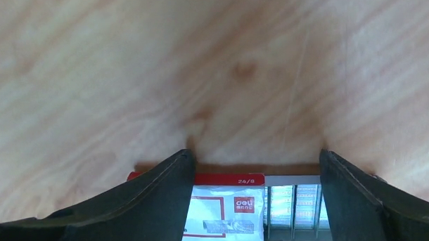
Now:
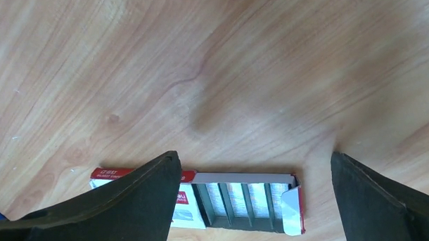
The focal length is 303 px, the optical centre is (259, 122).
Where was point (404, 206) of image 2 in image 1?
on the gripper
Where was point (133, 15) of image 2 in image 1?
out of view
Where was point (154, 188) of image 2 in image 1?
on the gripper
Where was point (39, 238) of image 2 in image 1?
on the gripper
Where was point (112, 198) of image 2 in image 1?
on the gripper
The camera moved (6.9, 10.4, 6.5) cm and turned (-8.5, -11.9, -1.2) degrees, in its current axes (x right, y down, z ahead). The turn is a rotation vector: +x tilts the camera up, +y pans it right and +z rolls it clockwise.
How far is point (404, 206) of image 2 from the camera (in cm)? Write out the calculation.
Match in image 1: it moves with the camera, so can't triangulate
Estimated depth: about 7.8 cm
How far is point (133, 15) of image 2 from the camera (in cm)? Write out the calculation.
Match in image 1: out of view, so can't triangulate
Estimated depth: about 13.0 cm
